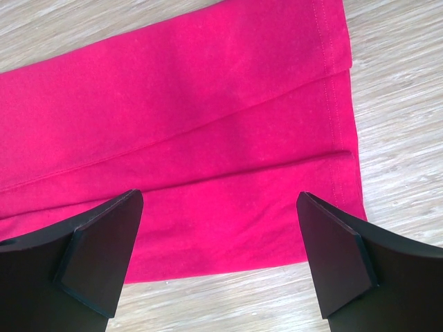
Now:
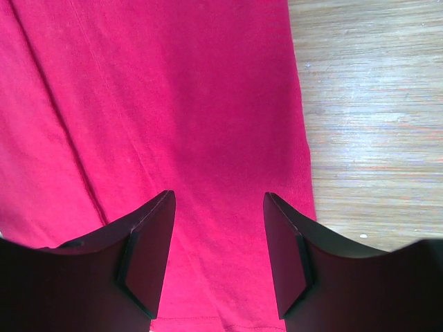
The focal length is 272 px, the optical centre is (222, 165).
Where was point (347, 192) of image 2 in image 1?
[232, 291]
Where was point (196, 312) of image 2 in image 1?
out of view
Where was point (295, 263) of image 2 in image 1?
on the gripper
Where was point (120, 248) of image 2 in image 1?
on the gripper
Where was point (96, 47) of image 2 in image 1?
hidden
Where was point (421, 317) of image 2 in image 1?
on the gripper
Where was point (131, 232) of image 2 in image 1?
on the gripper
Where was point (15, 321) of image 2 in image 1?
on the gripper
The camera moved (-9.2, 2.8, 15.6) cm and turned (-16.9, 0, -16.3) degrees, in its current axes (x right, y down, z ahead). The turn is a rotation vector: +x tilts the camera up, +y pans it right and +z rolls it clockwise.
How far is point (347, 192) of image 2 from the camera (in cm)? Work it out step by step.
In image 1: (232, 291)
Lens distortion: small
Without the rotation = (232, 291) rotated by (16.9, 0, 16.3) degrees = (209, 202)
Shift in x = 209 - 347 = -138 px
Pixels from centre = 209 - 222 = -13 px
Depth = (focal length × move right - pixels from centre × move ahead) / shift = (272 × (-9.2) - (-13) × 15.6) / (-138) = (-2502.4 - (-202.8)) / (-138) = -2299.6 / (-138) = 16.7 cm
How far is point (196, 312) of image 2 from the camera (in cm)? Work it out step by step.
In image 1: out of view, so can't triangulate
Estimated depth ≈ 23.5 cm
